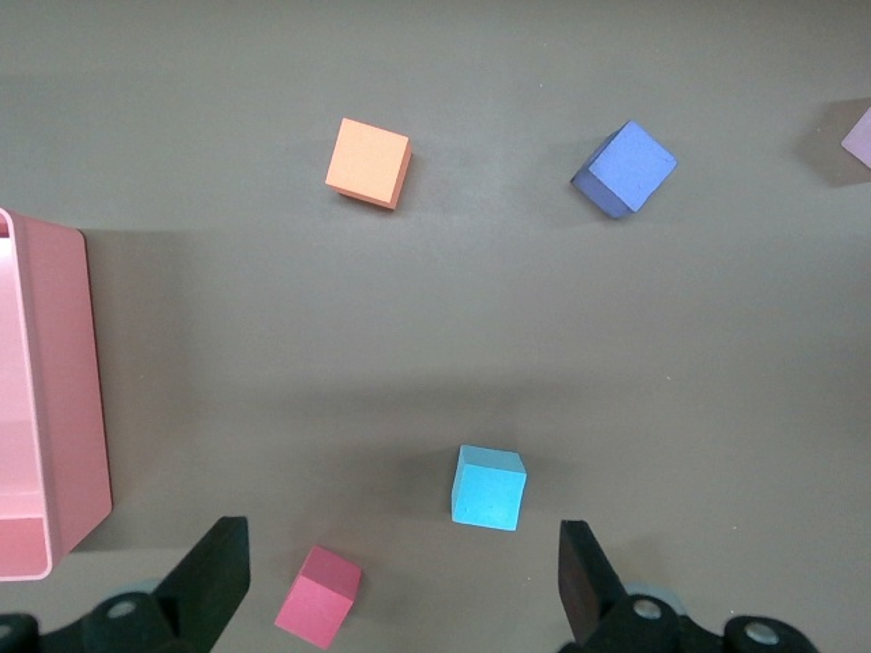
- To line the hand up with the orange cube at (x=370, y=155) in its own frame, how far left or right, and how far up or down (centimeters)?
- Go 5.0cm left and 18.9cm up.
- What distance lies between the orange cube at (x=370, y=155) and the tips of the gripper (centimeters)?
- Approximately 36.5cm.
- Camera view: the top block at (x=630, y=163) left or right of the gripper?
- It's right for the top block at (x=630, y=163).
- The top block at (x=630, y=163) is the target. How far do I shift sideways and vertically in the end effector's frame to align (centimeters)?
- Move 17.8cm right and 18.4cm up.
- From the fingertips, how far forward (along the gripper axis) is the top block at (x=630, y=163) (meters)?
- Still 0.316m.
